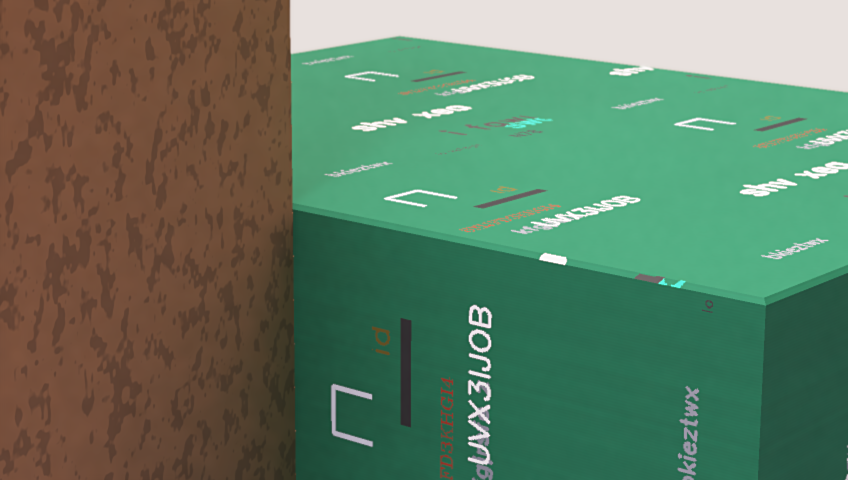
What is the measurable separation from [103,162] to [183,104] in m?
0.03

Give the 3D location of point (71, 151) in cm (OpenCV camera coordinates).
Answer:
(-4.5, -1.1, 26.1)

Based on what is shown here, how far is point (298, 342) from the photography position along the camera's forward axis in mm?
340

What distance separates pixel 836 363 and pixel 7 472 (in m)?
0.12

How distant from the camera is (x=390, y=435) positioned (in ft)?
1.08

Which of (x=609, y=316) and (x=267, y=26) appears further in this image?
(x=267, y=26)

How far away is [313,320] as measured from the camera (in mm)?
337

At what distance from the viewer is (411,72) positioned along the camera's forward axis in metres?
0.47

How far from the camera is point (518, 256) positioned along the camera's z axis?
0.31m

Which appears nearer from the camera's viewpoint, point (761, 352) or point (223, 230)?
point (761, 352)

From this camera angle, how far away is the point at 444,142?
386mm

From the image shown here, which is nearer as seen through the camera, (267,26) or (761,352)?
(761,352)

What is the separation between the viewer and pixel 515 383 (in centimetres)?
31.1

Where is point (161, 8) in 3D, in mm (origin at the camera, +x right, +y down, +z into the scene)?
(-36, -32, 283)

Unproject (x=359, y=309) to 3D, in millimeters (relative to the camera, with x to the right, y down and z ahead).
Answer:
(-10, 11, 329)

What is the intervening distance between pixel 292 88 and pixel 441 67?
0.144 ft

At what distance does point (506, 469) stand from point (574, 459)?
0.01 m

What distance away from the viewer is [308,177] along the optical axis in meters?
0.35

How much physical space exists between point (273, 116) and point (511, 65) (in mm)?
159

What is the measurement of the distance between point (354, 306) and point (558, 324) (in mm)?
41

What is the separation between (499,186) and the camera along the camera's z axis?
34.9 cm
